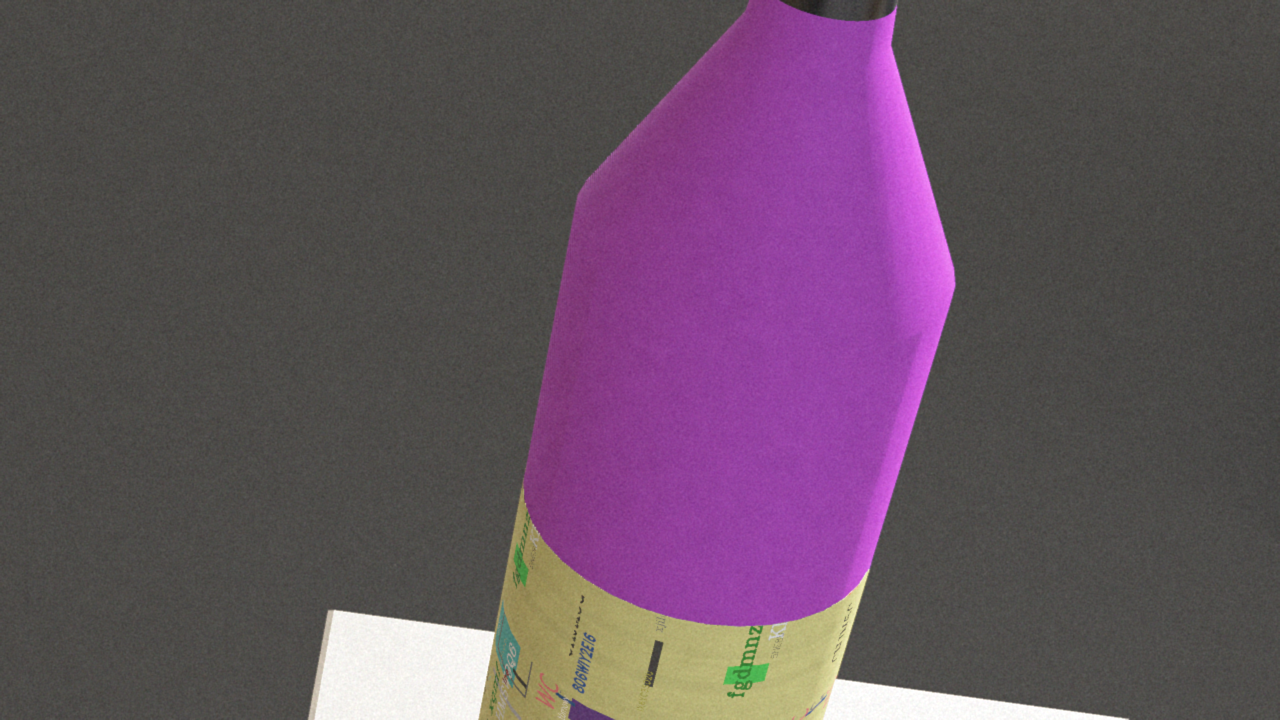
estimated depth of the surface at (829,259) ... 0.465 meters
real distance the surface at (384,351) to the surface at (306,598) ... 0.399 meters
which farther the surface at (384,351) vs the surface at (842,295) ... The surface at (384,351)
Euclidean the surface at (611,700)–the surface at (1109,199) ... 2.407 meters
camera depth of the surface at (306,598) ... 1.925 meters
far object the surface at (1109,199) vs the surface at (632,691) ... The surface at (1109,199)
